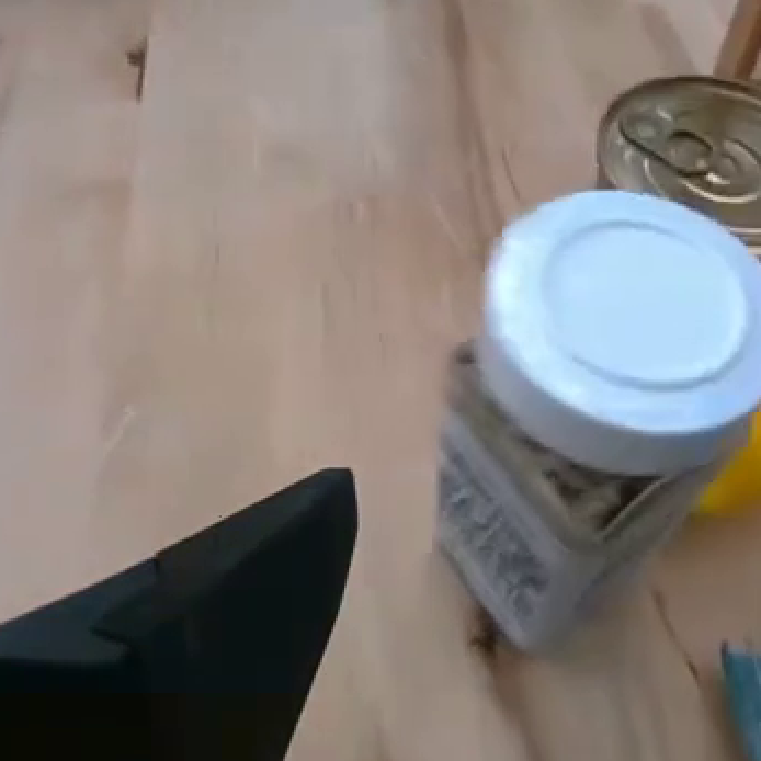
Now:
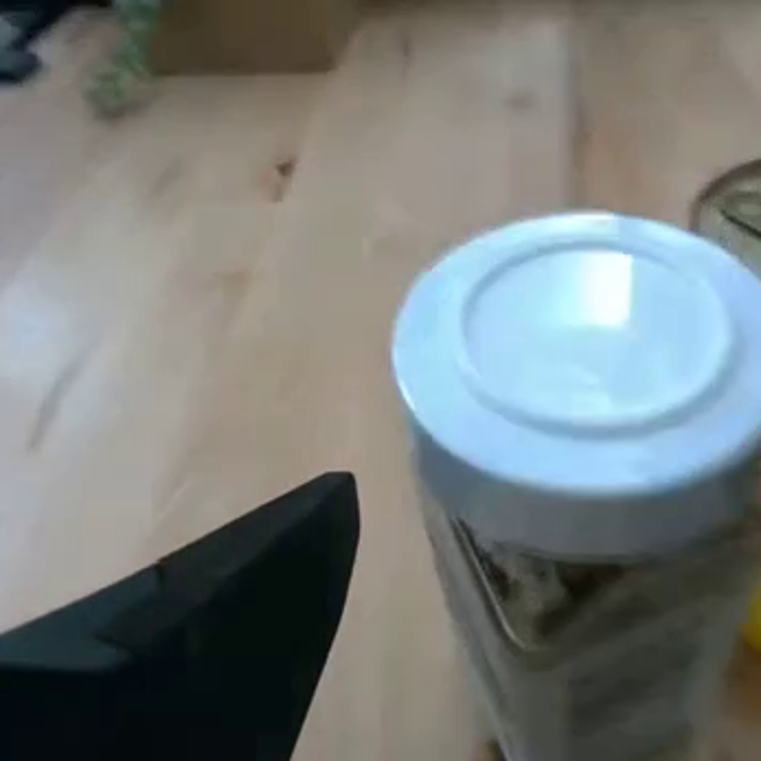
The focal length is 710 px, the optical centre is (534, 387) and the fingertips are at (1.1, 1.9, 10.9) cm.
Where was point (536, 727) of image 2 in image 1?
[561, 595]
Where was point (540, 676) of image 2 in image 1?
[585, 559]
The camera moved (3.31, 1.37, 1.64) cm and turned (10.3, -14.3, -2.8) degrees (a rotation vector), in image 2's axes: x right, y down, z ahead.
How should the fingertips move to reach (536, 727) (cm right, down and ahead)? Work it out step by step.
Match in image 1: (561, 595)
Lens distortion: small
Corrected for the turn = (561, 595) rotated by (-10.3, 14.3, 2.8) degrees = (739, 762)
Disparity in x = 739 − 536 = 203 px
Pixels from centre = 739 − 534 = 205 px
Depth = (focal length × move right − pixels from centre × move ahead) ÷ disparity = (710 × 3.31 − 205 × 1.64) ÷ 203 = (2350.1 − 336.2) ÷ 203 = 2013.9 ÷ 203 = 9.9 cm
Right of the camera = (x − centre x) × depth ÷ focal length = (536 − 534) × 9.9 ÷ 710 = 0.0 cm
Down from the camera = (y − centre y) × depth ÷ focal length = (727 − 387) × 9.9 ÷ 710 = 4.7 cm
From the fingertips = (right, down, depth) − fingertips = (0.0, 4.7, 9.9) − (1.1, 1.9, 10.9) = (-1.1, 2.8, -1.0) cm
If I closed now, would that point be between the fingertips? no
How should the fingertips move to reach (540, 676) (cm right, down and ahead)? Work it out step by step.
Match in image 1: (585, 559)
Lens distortion: small
Corrected for the turn = (585, 559) rotated by (-10.3, 14.3, 2.8) degrees = (767, 723)
Disparity in x = 767 − 540 = 227 px
Pixels from centre = 767 − 534 = 233 px
Depth = (focal length × move right − pixels from centre × move ahead) ÷ disparity = (710 × 3.31 − 233 × 1.64) ÷ 227 = (2350.1 − 382.12) ÷ 227 = 1967.98 ÷ 227 = 8.7 cm
Right of the camera = (x − centre x) × depth ÷ focal length = (540 − 534) × 8.7 ÷ 710 = 0.1 cm
Down from the camera = (y − centre y) × depth ÷ focal length = (676 − 387) × 8.7 ÷ 710 = 3.5 cm
From the fingertips = (right, down, depth) − fingertips = (0.1, 3.5, 8.7) − (1.1, 1.9, 10.9) = (-1.0, 1.6, -2.2) cm
If I closed now, would that point be between the fingertips? maybe
